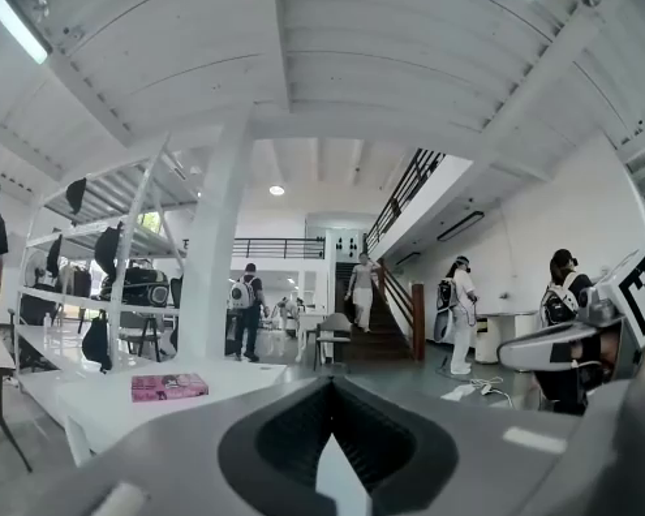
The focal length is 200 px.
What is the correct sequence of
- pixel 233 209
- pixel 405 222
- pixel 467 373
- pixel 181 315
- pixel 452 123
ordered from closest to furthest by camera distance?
pixel 181 315
pixel 233 209
pixel 452 123
pixel 467 373
pixel 405 222

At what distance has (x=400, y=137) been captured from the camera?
1.674 m

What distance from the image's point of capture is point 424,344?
2941 millimetres

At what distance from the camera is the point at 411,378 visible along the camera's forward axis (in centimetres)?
197.7

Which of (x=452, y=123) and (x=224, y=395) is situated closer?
(x=224, y=395)

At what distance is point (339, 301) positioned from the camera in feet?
10.292

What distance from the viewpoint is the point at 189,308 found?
3.472ft

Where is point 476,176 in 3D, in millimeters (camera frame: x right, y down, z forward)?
(1874, -1063, 1987)

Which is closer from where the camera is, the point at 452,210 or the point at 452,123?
the point at 452,123

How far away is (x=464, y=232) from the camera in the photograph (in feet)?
11.663

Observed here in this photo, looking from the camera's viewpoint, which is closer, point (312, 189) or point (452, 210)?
point (452, 210)

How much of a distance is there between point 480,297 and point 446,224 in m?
1.662

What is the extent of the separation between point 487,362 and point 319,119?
3754 millimetres

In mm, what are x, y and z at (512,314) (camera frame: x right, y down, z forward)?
(2669, 721, 1995)

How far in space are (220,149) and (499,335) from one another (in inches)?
162.14

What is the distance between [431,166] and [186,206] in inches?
145.00

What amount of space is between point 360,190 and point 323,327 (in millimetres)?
6325

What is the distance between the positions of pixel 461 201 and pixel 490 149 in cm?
149.8

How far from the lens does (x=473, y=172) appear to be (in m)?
1.936

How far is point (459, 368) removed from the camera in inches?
78.16

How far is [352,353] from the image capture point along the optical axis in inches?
124.25

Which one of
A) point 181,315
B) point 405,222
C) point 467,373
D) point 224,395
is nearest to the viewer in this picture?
point 224,395

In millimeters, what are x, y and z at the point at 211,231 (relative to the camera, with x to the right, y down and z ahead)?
(-721, -186, 1201)
